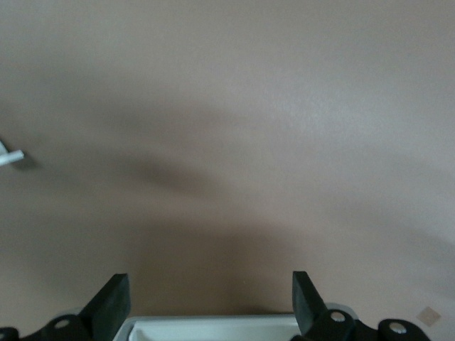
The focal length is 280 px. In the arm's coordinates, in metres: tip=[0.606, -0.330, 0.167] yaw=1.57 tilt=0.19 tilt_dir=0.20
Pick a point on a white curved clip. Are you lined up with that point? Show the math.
White curved clip: pixel (7, 158)
Where the gripper would land: (215, 187)
Gap right in the picture ≈ -0.224 m
Gap up in the picture ≈ 0.046 m
Picture right, in the arm's axes = (cos(yaw), sin(yaw)) = (cos(1.57), sin(1.57)) = (0.001, 1.000)
Picture up, in the arm's axes = (-sin(yaw), cos(yaw)) = (-1.000, 0.001)
Move = gap right · picture right + gap up · picture up = -0.224 · (0.001, 1.000) + 0.046 · (-1.000, 0.001) = (-0.046, -0.224) m
Target = tip + move = (0.606, -0.330) + (-0.046, -0.224) = (0.560, -0.554) m
Length of the move = √((-0.046)² + (-0.224)²) = 0.229 m
Lined up (within 0.02 m)? 0.229 ≥ 0.02, so no
